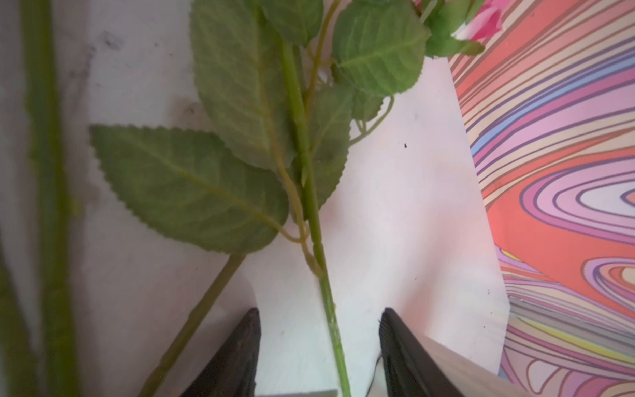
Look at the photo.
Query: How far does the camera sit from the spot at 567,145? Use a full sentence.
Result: From the lens, the spot at 567,145 is about 25.6 cm away.
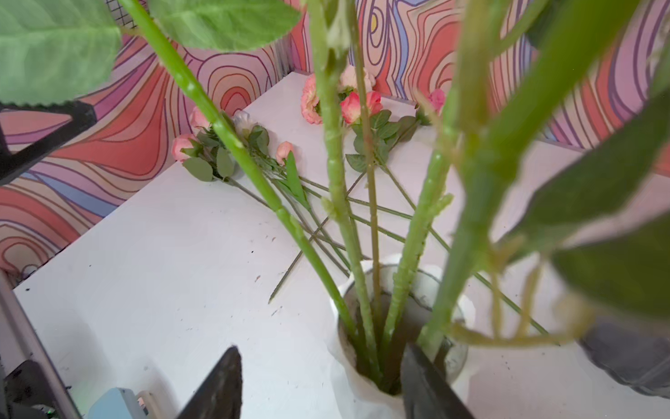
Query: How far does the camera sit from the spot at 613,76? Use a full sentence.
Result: From the lens, the spot at 613,76 is about 48.1 cm away.
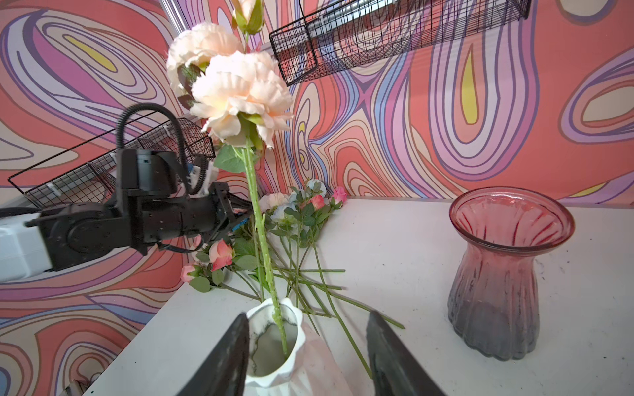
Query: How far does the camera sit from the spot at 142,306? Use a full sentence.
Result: From the lens, the spot at 142,306 is about 65.2 cm away.
